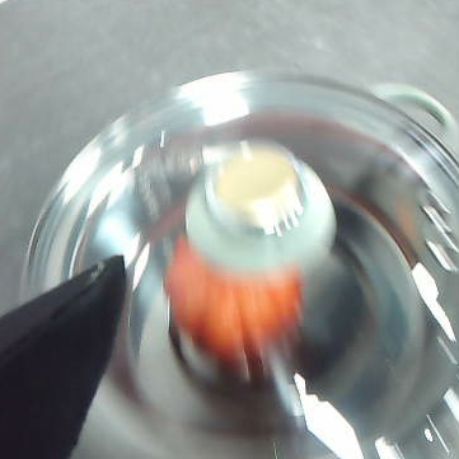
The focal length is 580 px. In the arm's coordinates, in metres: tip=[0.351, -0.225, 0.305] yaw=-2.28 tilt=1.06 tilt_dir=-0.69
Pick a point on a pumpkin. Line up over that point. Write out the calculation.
Pumpkin: at (234, 300)
Going straight down, the gripper lands: below the image
Gap right in the image ≈ -0.041 m
Gap up in the image ≈ 0.073 m
Image right, in the arm's axes = (cos(yaw), sin(yaw)) = (cos(-2.28), sin(-2.28)) = (-0.651, -0.759)
Image up, in the arm's axes = (-sin(yaw), cos(yaw)) = (0.759, -0.651)
Move = gap right · image right + gap up · image up = -0.041 · (-0.651, -0.759) + 0.073 · (0.759, -0.651) = (0.082, -0.016) m
Target = tip + move = (0.351, -0.225) + (0.082, -0.016) = (0.433, -0.241) m
Distance to move = √(0.082² + (-0.016)²) = 0.084 m
Already lined up (within 0.02 m)? 0.084 ≥ 0.02, so no
